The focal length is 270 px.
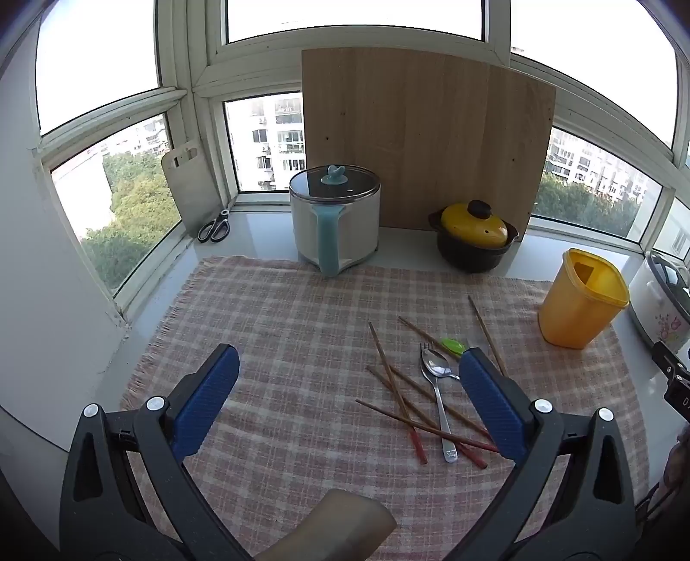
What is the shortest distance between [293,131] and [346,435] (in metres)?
0.65

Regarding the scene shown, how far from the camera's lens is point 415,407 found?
0.30m

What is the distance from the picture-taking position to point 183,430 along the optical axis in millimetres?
61

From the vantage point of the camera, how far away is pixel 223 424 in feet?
0.93

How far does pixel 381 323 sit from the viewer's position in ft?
1.35

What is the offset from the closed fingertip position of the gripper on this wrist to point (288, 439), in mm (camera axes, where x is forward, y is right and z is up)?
(147, -71, -170)

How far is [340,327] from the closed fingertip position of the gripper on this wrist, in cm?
28.2

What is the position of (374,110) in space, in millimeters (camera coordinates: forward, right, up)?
(459, 56, 323)

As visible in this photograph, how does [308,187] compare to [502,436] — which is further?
[308,187]

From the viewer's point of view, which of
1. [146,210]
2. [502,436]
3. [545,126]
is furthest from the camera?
[146,210]

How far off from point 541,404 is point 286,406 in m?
0.31

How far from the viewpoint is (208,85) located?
0.46 m

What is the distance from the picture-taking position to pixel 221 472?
23.3 centimetres

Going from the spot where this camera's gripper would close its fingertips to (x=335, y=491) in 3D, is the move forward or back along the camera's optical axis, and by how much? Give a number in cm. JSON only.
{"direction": "forward", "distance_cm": 9.8}

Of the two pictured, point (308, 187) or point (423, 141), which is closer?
point (308, 187)

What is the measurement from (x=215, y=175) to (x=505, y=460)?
852mm

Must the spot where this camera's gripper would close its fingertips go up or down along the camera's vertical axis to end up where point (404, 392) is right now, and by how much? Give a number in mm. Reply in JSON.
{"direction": "down", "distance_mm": 125}

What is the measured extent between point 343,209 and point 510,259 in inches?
16.11

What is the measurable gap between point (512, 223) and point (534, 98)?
1.035 feet

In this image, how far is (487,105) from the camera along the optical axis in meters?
0.41

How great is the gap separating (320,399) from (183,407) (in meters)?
0.28

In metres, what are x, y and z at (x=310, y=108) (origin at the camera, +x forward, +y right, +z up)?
(0.471, -0.074, 0.338)

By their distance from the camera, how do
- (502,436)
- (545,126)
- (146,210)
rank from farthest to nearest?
(146,210) > (545,126) > (502,436)

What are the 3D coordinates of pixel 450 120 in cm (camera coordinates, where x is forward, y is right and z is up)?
(44.5, 21.0, 30.7)

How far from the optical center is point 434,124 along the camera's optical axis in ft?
1.50

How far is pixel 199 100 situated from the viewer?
487mm

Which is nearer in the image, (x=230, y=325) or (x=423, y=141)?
(x=230, y=325)
